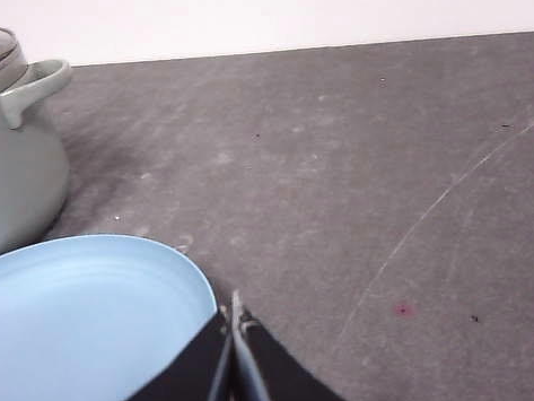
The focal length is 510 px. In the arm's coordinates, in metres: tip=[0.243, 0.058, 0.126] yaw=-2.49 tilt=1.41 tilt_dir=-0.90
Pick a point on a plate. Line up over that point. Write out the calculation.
Plate: pixel (58, 328)
Going straight down, the gripper lands: below the picture
Offset right in the picture ≈ -0.117 m
Offset up in the picture ≈ 0.130 m
Picture right, in the arm's axes = (cos(yaw), sin(yaw)) = (cos(-2.49), sin(-2.49)) = (-0.795, -0.606)
Picture up, in the arm's axes = (-sin(yaw), cos(yaw)) = (0.606, -0.795)
Move = offset right × picture right + offset up × picture up = -0.117 × (-0.795, -0.606) + 0.130 × (0.606, -0.795) = (0.172, -0.032) m
New position = tip + move = (0.243, 0.058) + (0.172, -0.032) = (0.415, 0.026) m
Length of the move = √(0.172² + (-0.032)²) = 0.175 m
Lined up before moving (within 0.02 m)? 0.175 ≥ 0.02, so no
